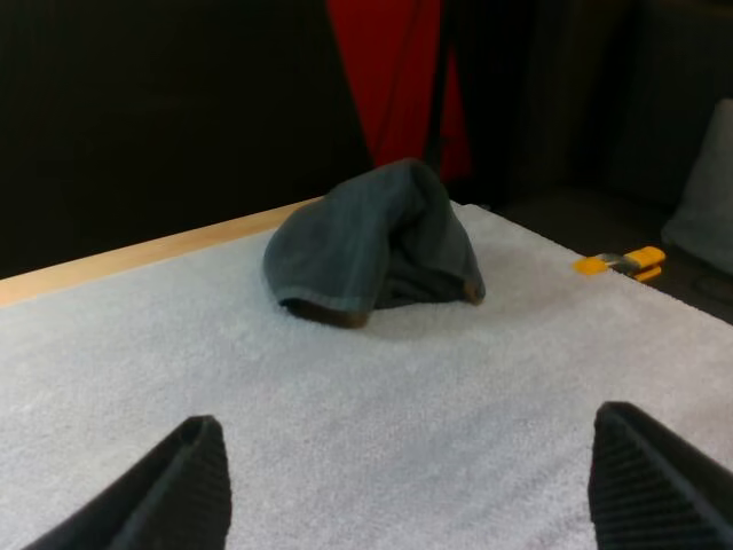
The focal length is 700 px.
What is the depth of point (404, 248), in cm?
70.3
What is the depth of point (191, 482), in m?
0.090
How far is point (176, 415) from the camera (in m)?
0.545
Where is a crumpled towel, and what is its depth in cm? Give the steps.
Position in the image: (373, 245)
Endpoints: (266, 285), (461, 225)
Apparent span = √((461 − 266)² + (285 − 225)²) = 204 px
Actual span ≈ 21.0 cm
Distance = focal length × actual span ÷ apparent span = 700 × 21.0 ÷ 204 = 72.1 cm
